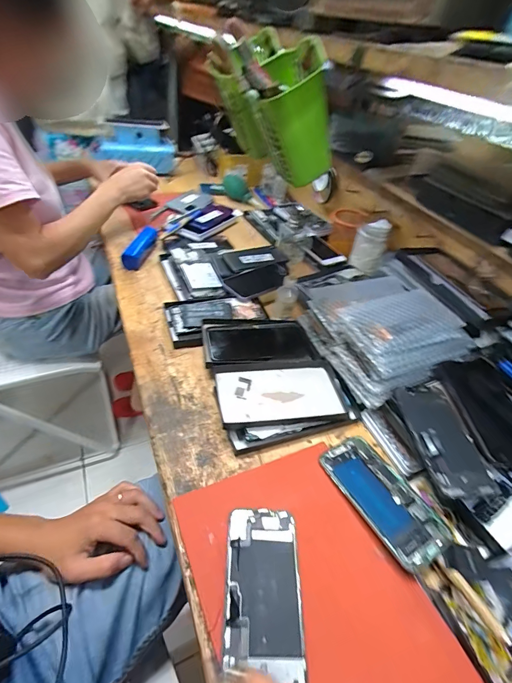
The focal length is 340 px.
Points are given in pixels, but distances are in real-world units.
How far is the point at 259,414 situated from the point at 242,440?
4.2 cm

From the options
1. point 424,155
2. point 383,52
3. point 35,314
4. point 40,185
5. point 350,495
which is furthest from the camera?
point 35,314

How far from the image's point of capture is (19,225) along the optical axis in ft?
1.806

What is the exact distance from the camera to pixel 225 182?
1035mm

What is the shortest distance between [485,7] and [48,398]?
4.580 feet

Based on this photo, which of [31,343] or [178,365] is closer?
[178,365]

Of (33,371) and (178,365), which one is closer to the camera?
(178,365)

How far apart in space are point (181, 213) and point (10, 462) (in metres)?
0.883

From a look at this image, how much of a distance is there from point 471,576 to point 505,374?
0.275 m

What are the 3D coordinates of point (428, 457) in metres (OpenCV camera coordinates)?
(0.194, 0.130, 0.386)

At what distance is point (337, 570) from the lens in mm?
346

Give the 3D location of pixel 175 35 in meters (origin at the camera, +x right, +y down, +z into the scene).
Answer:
(-0.209, -0.791, 0.890)

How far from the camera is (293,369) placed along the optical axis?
1.697ft

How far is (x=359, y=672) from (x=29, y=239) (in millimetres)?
710

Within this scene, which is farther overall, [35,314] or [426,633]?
[35,314]

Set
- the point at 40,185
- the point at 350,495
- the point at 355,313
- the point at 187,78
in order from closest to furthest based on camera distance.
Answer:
the point at 350,495, the point at 355,313, the point at 40,185, the point at 187,78

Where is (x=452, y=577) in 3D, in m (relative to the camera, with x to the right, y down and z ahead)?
(0.194, 0.232, 0.339)

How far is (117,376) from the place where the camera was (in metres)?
1.265

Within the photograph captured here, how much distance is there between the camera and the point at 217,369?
494mm

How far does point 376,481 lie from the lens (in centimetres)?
41.4

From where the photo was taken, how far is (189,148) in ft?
3.807

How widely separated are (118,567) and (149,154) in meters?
1.058

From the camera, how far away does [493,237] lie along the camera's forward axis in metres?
0.484
